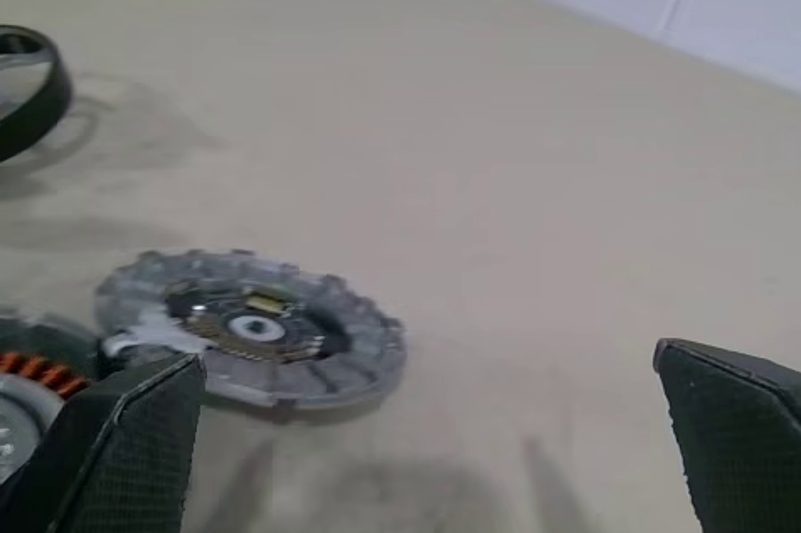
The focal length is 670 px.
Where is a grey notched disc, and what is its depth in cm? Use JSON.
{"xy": [285, 337], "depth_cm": 20.2}
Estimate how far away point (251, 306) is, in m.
0.211
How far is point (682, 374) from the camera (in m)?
0.093
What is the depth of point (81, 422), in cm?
7.1
